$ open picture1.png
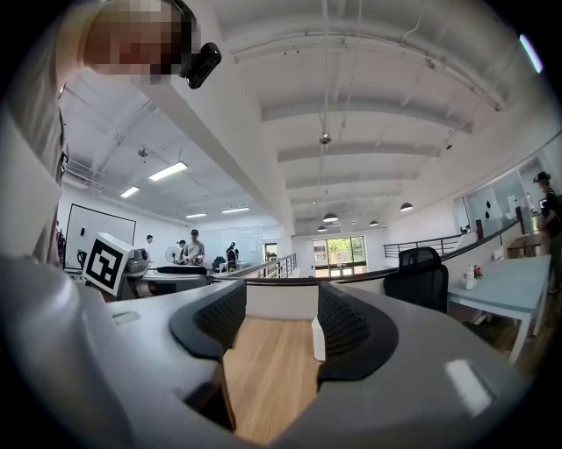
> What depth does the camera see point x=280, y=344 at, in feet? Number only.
1.8
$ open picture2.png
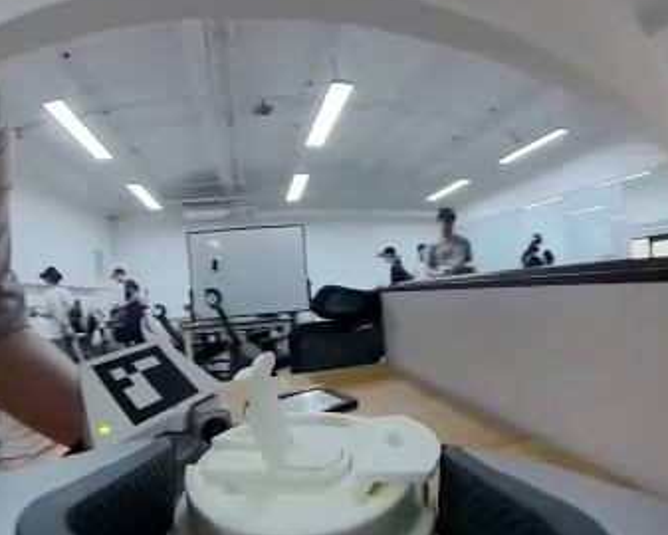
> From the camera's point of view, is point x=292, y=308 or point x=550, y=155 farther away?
point x=550, y=155
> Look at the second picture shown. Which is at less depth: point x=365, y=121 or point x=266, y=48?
point x=266, y=48
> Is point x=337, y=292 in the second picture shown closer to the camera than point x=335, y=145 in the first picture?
yes
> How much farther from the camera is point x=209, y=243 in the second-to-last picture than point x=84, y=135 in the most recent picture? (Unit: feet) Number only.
10.8
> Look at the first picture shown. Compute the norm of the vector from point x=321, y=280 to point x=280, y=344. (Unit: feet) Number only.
1.7
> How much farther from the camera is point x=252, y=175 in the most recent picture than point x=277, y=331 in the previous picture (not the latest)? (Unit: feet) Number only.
17.1
